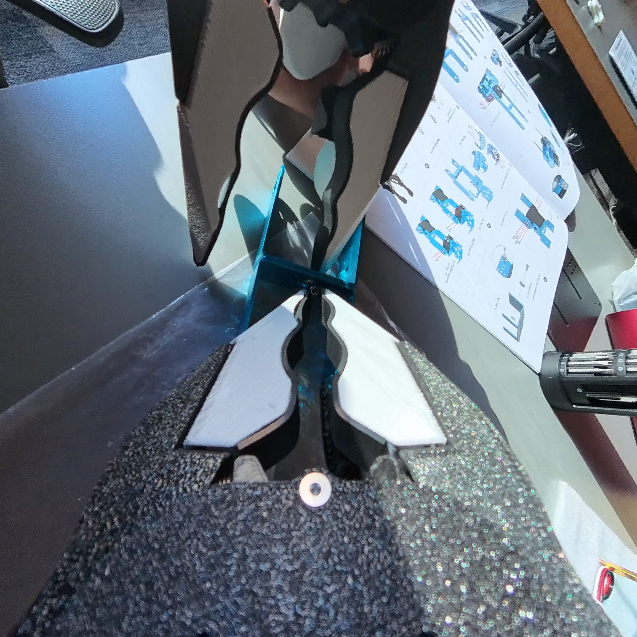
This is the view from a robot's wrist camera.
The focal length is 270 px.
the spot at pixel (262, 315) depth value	15.2 cm
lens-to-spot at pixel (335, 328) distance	10.2 cm
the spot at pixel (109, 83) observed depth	14.3 cm
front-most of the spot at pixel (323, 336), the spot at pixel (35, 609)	the spot at pixel (35, 609)
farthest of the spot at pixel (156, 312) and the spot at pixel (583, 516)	the spot at pixel (583, 516)
